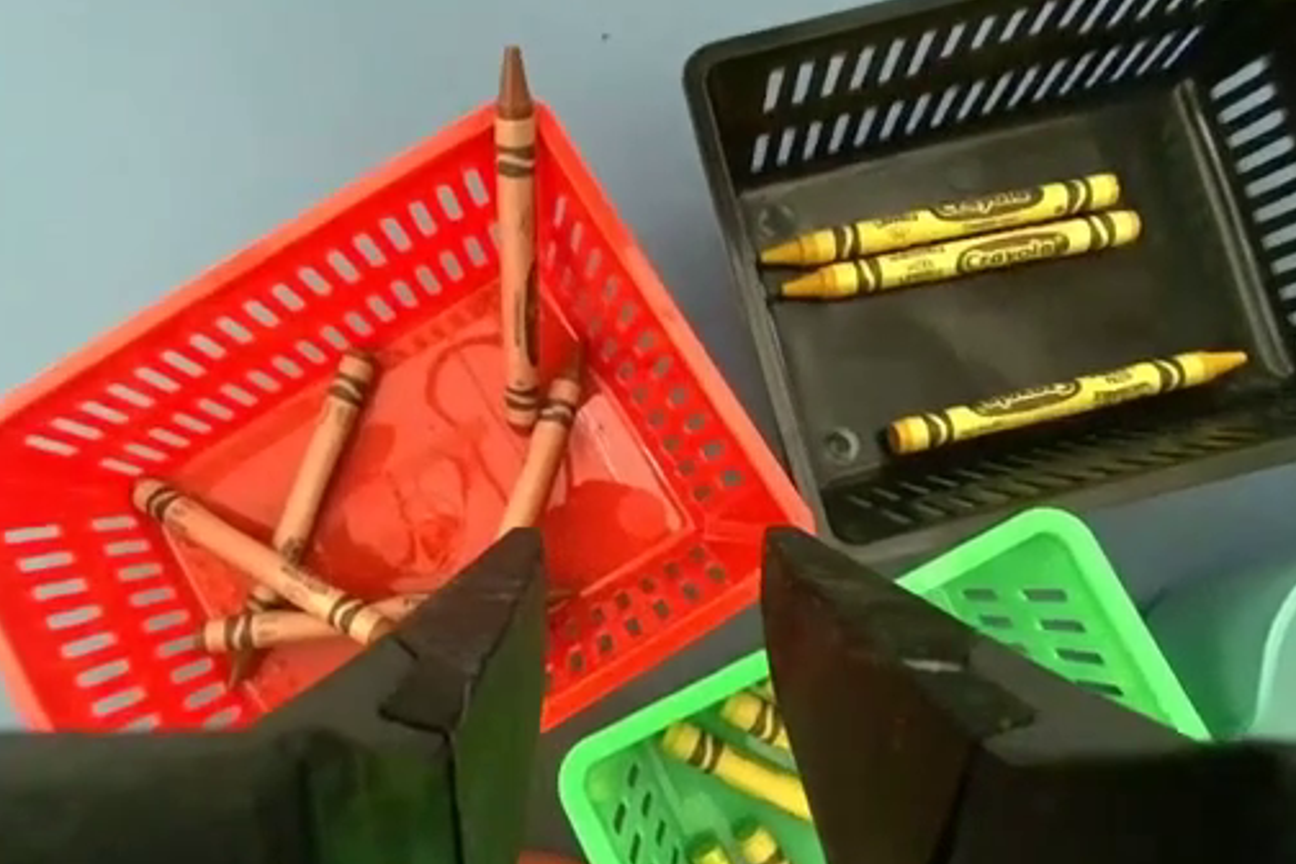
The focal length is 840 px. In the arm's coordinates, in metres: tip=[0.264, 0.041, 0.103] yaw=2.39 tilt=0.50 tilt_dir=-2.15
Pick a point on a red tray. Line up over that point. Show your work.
Red tray: pixel (70, 474)
Going straight down, the gripper lands at: (652, 557)
Error right in the image ≈ -0.137 m
Error up in the image ≈ 0.018 m
Image right, in the arm's axes = (cos(yaw), sin(yaw)) = (cos(2.39), sin(2.39)) = (-0.731, 0.683)
Image up, in the arm's axes = (-sin(yaw), cos(yaw)) = (-0.683, -0.731)
Move = error right * image right + error up * image up = -0.137 * (-0.731, 0.683) + 0.018 * (-0.683, -0.731) = (0.088, -0.107) m
New position = tip + move = (0.264, 0.041) + (0.088, -0.107) = (0.352, -0.066) m
Distance to move = sqrt(0.088^2 + (-0.107)^2) = 0.139 m
Already lined up (within 0.02 m)? 0.139 >= 0.02, so no
